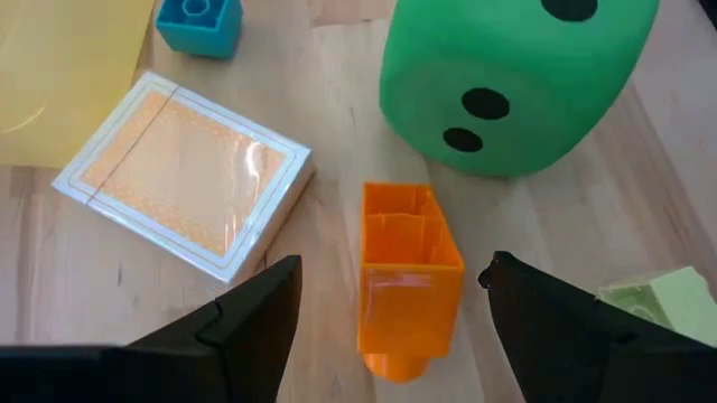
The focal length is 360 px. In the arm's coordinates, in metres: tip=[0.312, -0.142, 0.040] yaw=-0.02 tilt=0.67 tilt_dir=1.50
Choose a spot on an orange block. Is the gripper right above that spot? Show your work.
Orange block: pixel (406, 274)
Spot straight below the gripper: (395, 268)
Offset right in the picture ≈ 0.003 m
Offset up in the picture ≈ -0.003 m
Picture right, in the arm's axes = (cos(yaw), sin(yaw)) = (cos(-0.02), sin(-0.02)) = (1.000, -0.020)
Picture up, in the arm's axes = (-sin(yaw), cos(yaw)) = (0.020, 1.000)
Move = offset right * picture right + offset up * picture up = 0.003 * (1.000, -0.020) + (-0.003) * (0.020, 1.000) = (0.003, -0.003) m
Target = tip + move = (0.312, -0.142) + (0.003, -0.003) = (0.315, -0.145) m
Distance to move = sqrt(0.003^2 + (-0.003)^2) = 0.004 m
Lined up (within 0.02 m)? 0.004 < 0.02, so yes
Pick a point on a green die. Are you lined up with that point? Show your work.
Green die: pixel (515, 73)
Spot straight below the gripper: (395, 268)
Offset right in the picture ≈ 0.037 m
Offset up in the picture ≈ 0.056 m
Picture right, in the arm's axes = (cos(yaw), sin(yaw)) = (cos(-0.02), sin(-0.02)) = (1.000, -0.020)
Picture up, in the arm's axes = (-sin(yaw), cos(yaw)) = (0.020, 1.000)
Move = offset right * picture right + offset up * picture up = 0.037 * (1.000, -0.020) + 0.056 * (0.020, 1.000) = (0.038, 0.055) m
Target = tip + move = (0.312, -0.142) + (0.038, 0.055) = (0.350, -0.087) m
Distance to move = sqrt(0.038^2 + 0.055^2) = 0.067 m
Lined up (within 0.02 m)? 0.067 >= 0.02, so no
